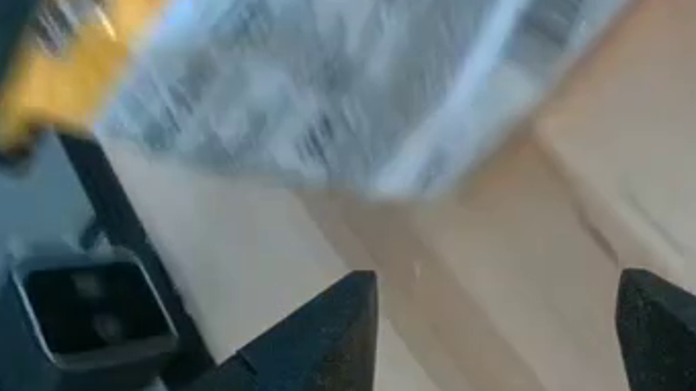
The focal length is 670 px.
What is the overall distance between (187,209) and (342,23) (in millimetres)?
158

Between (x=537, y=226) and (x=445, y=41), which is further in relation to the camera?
(x=537, y=226)

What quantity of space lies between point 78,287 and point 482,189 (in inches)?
5.59

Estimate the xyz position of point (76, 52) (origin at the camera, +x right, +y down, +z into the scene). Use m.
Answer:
(-0.042, -0.022, 0.111)

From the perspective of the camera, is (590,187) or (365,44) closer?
(365,44)

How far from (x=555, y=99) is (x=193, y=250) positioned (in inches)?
5.87

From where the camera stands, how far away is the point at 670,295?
0.09m

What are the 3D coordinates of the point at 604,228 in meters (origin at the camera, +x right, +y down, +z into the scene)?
(0.063, 0.008, 0.156)

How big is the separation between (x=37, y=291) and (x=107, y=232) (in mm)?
62

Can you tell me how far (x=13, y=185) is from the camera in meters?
0.35

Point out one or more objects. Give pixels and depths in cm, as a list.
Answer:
- packet [373,13]: 12.0 cm

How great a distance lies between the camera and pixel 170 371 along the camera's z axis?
0.801 feet

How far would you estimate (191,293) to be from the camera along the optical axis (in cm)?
25.7

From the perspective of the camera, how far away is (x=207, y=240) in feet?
0.83

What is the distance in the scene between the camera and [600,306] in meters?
0.15

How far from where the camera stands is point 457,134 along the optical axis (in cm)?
16.2

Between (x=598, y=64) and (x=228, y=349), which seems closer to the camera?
(x=598, y=64)

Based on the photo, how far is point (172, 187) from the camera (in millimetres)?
267
